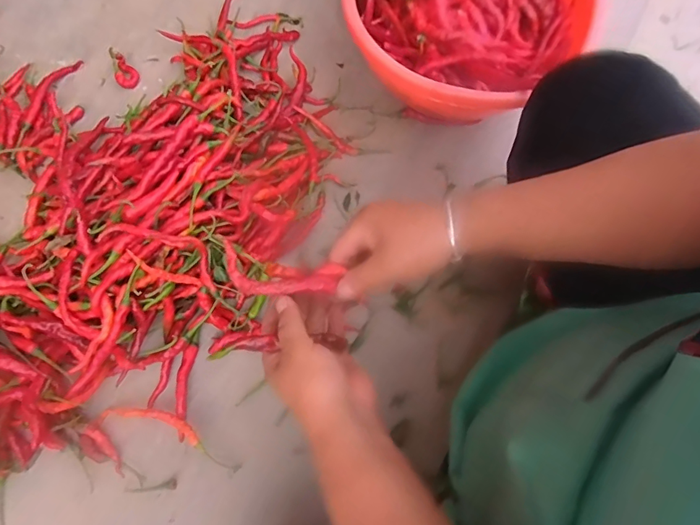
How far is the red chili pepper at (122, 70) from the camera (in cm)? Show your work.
Endpoints: (108, 50), (138, 83)
True size: about 6.4 cm
Apparent size = sqrt((138 - 108)^2 + (83 - 50)^2) = 45 px
Focal length: about 460 px
Depth = focal length * true size / apparent size = 460 * 6.4 / 45 = 65.4 cm
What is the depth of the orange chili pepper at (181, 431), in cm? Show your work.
Endpoints: (99, 415), (240, 465)
True size: about 16.4 cm
Apparent size = sqrt((240 - 99)^2 + (465 - 415)^2) = 150 px
Depth = focal length * true size / apparent size = 460 * 16.4 / 150 = 50.3 cm
